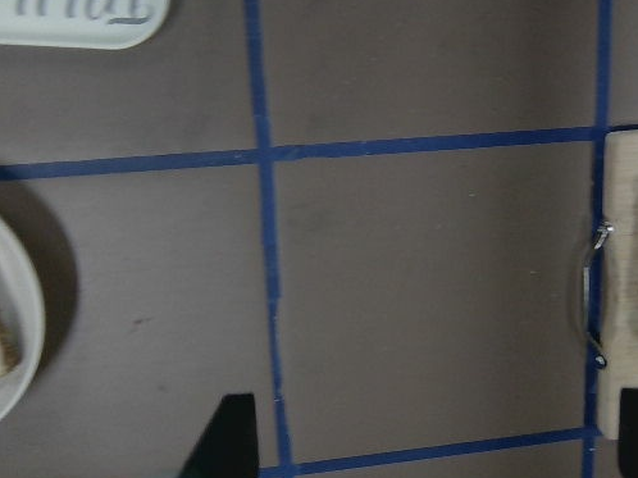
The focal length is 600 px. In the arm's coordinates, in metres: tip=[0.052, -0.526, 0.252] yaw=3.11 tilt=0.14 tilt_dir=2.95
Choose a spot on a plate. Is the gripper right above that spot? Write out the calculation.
Plate: pixel (7, 268)
Where the gripper would land: (354, 222)
Gap right in the image ≈ -0.231 m
Gap up in the image ≈ -0.020 m
Image right, in the arm's axes = (cos(yaw), sin(yaw)) = (cos(3.11), sin(3.11)) = (-1.000, 0.032)
Image up, in the arm's axes = (-sin(yaw), cos(yaw)) = (-0.032, -1.000)
Move = gap right × image right + gap up × image up = -0.231 × (-1.000, 0.032) + (-0.020) × (-0.032, -1.000) = (0.232, 0.013) m
Goal = tip + move = (0.052, -0.526) + (0.232, 0.013) = (0.284, -0.513) m
Length of the move = √(0.232² + 0.013²) = 0.232 m
Lined up (within 0.02 m)? 0.232 ≥ 0.02, so no
